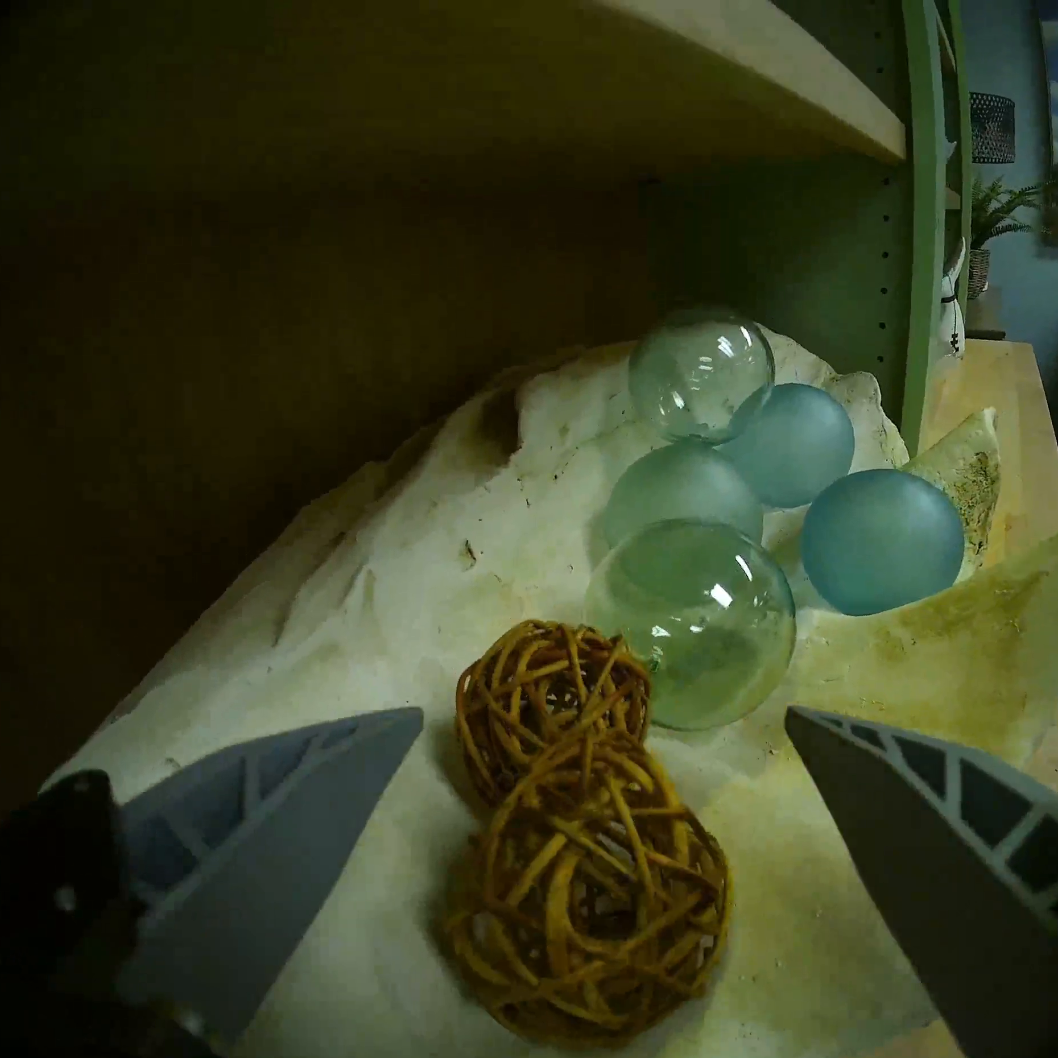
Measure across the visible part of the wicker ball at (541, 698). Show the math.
Actual size ≈ 7.0 cm
Opposite edges: (457, 736), (635, 658)
Size in pixels = √((635 − 457)² + (736 − 658)²) = 194 px
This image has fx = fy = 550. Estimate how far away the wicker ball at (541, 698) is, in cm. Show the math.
Distance = focal length × actual size ÷ size in pixels = 550 × 7.0 ÷ 194 = 19.8 cm
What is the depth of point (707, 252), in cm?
52.9
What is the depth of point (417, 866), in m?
0.174
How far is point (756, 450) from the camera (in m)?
0.384
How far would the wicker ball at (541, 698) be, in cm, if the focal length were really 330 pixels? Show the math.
Distance = focal length × actual size ÷ size in pixels = 330 × 7.0 ÷ 194 = 11.9 cm
